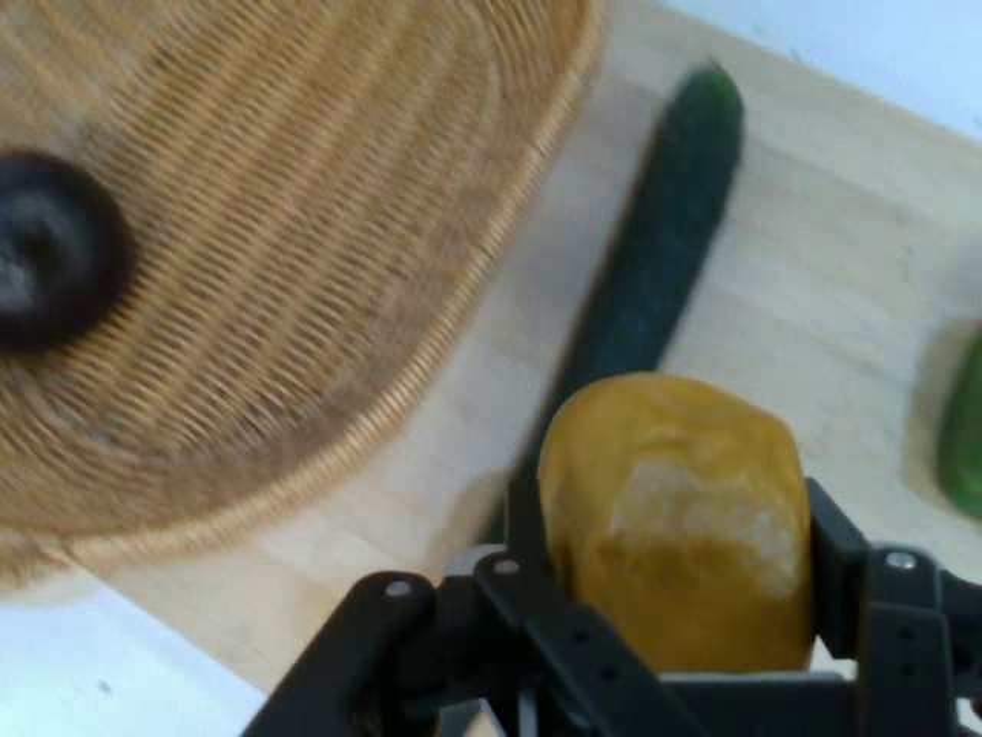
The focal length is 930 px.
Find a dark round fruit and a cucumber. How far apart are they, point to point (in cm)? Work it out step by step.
Dark round fruit: at (66, 249), depth: about 35.6 cm
Cucumber: at (677, 208), depth: about 37.0 cm
Offset across the image: about 23.6 cm
Depth offset = 37.0 - 35.6 = 1.4 cm
Total distance = sqrt(offset across the image^2 + depth offset^2) = sqrt(23.6^2 + 1.4^2) = 23.6 cm
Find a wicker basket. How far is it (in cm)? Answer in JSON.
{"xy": [322, 168], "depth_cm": 40.8}
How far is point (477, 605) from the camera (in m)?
0.134
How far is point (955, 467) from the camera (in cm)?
33.9
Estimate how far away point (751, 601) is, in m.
0.148
